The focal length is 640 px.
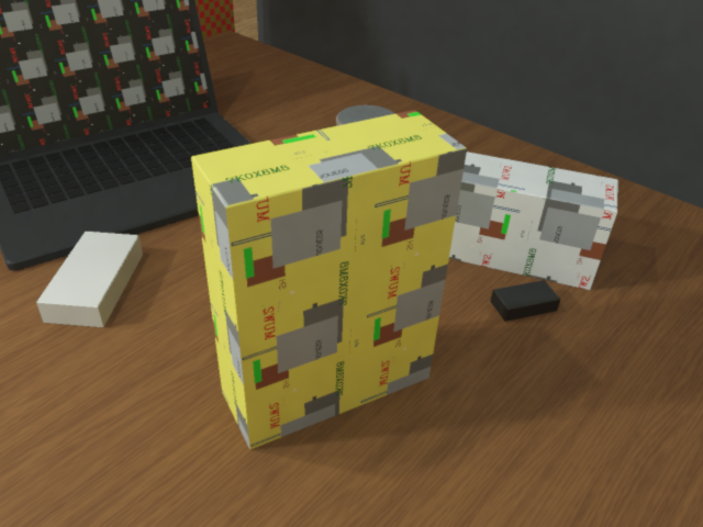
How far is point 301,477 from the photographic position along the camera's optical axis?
0.45m

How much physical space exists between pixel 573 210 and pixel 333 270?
0.927 ft

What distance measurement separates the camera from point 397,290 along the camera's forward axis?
0.45 meters

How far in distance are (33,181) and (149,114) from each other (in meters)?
0.18

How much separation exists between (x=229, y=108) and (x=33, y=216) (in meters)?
0.34

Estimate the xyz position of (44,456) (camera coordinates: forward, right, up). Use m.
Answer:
(0.458, -0.221, -0.139)

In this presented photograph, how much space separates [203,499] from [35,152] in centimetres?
52.7

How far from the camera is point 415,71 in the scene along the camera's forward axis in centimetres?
104.3

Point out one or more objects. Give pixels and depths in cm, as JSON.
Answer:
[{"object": "box", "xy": [533, 220], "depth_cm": 60.2}, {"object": "laptop", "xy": [75, 113], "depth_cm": 78.2}]

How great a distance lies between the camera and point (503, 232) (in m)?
0.62

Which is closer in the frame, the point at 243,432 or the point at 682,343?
the point at 243,432

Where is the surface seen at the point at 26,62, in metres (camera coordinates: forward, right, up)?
(0.739, -0.376, 0.234)

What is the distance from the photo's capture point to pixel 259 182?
0.36 metres

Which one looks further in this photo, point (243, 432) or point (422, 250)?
point (243, 432)

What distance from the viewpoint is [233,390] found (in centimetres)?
46.3

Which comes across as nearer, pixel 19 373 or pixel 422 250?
pixel 422 250

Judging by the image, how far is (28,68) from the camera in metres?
0.74

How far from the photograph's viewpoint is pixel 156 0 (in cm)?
79.7
